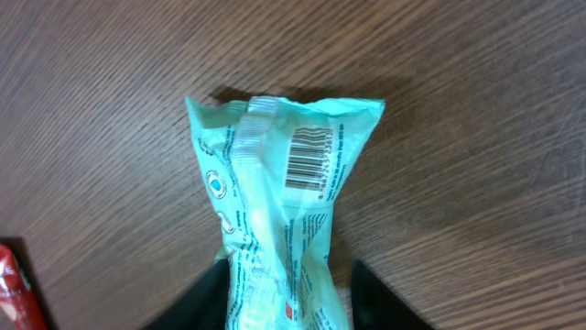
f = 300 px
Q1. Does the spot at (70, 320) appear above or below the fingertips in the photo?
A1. below

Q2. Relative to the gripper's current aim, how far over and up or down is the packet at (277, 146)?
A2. left 4 mm / up 37 mm

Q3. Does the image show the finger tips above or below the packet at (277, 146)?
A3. below

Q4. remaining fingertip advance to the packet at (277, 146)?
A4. about 16 mm

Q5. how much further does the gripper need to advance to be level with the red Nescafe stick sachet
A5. about 78 mm

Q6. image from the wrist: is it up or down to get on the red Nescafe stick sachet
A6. down

